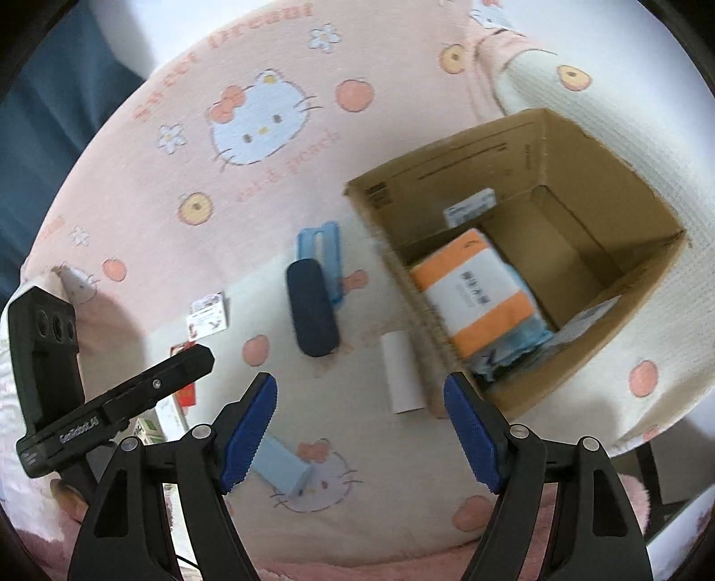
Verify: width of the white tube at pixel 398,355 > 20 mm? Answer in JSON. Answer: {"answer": true}
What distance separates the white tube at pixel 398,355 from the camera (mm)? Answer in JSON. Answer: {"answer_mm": 315}
